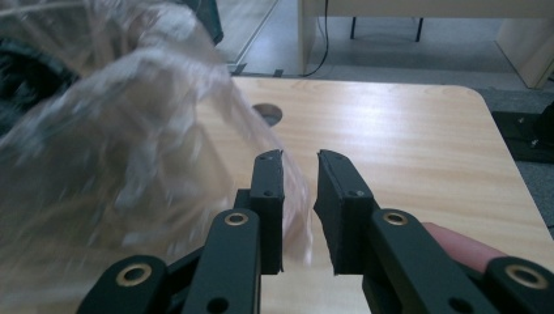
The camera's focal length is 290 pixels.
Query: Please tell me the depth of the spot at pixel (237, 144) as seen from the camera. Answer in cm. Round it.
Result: Approx. 31 cm.
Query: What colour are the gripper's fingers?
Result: Black
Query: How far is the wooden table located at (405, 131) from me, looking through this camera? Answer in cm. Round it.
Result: Approx. 30 cm.
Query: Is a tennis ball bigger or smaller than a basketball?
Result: A tennis ball is smaller than a basketball.
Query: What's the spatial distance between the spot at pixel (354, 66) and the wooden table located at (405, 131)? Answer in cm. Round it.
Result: Approx. 152 cm.
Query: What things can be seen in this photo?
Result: A gripper, clear plastic, a wooden tabletop, a cable and the floor
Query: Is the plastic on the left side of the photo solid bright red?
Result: No, the plastic on the left is clear and see-through.
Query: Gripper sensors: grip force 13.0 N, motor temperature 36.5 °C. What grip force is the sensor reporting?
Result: The sensor is reporting a grip force of 13.0 N.
